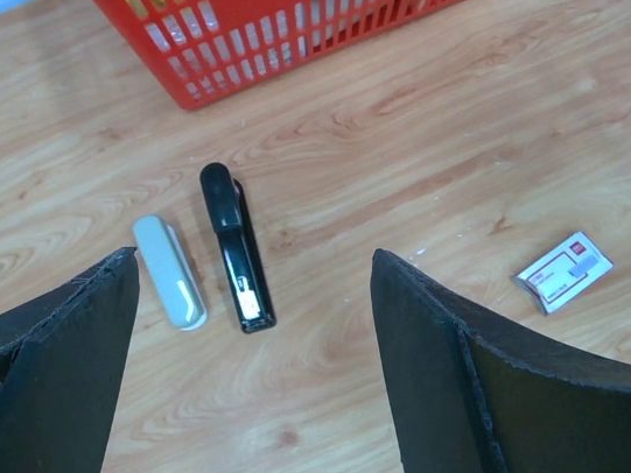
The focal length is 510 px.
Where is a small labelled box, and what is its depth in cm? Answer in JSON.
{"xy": [567, 269], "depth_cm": 42.1}
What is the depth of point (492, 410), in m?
0.074
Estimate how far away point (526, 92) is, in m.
0.498
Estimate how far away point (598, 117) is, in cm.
47.9
